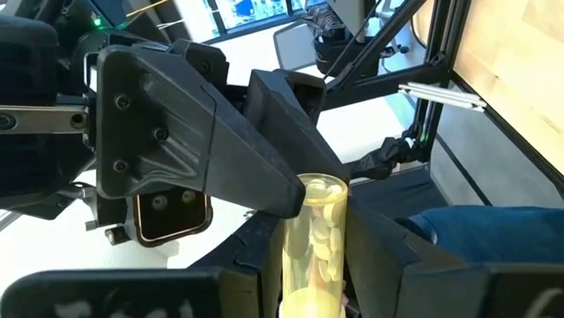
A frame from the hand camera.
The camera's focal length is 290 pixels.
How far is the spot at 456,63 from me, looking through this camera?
531 millimetres.

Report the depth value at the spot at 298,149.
118 millimetres.

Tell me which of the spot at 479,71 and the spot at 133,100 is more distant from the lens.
The spot at 479,71.

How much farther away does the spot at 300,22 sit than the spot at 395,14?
2100 millimetres.

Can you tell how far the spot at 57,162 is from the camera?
129 millimetres.

